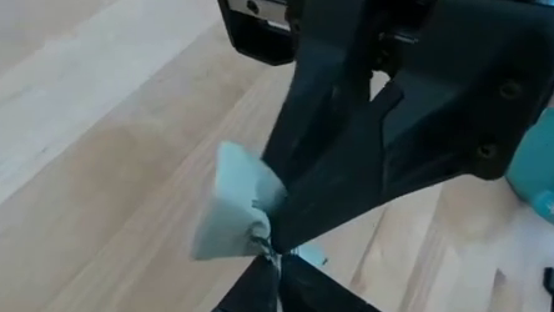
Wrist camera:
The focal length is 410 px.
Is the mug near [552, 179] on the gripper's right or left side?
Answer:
right
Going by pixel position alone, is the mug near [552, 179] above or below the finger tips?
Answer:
above
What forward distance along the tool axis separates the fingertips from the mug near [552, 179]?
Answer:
about 28.1 cm
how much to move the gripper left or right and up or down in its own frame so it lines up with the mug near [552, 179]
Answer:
right 29.9 cm; down 6.3 cm
